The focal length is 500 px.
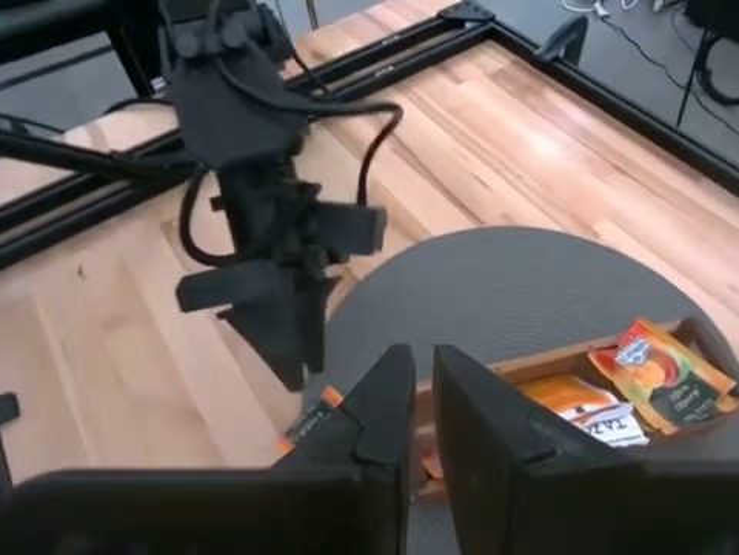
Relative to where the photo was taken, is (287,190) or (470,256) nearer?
(287,190)

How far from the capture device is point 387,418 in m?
0.07

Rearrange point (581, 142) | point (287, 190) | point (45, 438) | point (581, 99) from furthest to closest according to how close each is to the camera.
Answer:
point (581, 99), point (581, 142), point (45, 438), point (287, 190)

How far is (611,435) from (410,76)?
530 millimetres

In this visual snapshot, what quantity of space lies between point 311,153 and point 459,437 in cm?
55.1

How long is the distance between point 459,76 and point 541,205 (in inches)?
9.73

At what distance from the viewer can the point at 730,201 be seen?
1.712 feet

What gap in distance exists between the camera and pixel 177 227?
54.9 centimetres

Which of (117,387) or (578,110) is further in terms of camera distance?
(578,110)

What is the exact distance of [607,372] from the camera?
0.36 m

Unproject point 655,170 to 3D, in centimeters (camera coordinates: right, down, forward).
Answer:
(32.2, -12.0, 55.3)

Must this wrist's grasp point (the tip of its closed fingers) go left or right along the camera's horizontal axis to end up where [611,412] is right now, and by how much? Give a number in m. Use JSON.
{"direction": "right", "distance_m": 0.150}

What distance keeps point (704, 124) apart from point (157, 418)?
83.80 inches

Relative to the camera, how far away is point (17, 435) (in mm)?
425

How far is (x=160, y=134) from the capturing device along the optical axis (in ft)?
2.00

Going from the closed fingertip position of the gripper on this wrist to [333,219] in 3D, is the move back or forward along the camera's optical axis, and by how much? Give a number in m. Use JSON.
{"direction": "forward", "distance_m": 0.233}

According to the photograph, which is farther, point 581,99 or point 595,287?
point 581,99

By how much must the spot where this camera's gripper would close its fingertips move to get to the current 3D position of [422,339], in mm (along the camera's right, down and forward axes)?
(36, 37, 341)

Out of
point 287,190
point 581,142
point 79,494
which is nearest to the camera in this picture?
point 79,494

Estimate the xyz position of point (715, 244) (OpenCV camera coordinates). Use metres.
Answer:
(0.347, -0.033, 0.491)

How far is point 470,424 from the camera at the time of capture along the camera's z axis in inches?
3.18

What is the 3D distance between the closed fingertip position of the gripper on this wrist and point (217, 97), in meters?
0.22

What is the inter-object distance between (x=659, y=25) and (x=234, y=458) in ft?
8.69

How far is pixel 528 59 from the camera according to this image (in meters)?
0.68

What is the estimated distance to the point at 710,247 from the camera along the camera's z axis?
1.604 ft

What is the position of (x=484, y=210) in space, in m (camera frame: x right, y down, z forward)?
(0.123, -0.072, 0.535)
